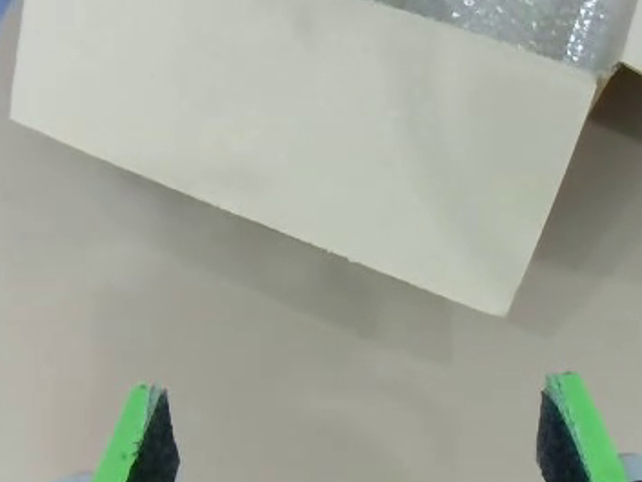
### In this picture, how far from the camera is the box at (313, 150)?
Looks like 333 millimetres.

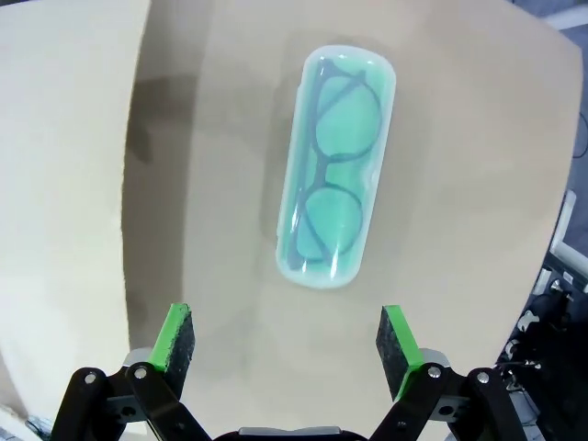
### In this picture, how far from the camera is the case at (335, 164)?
Looks like 208 millimetres.

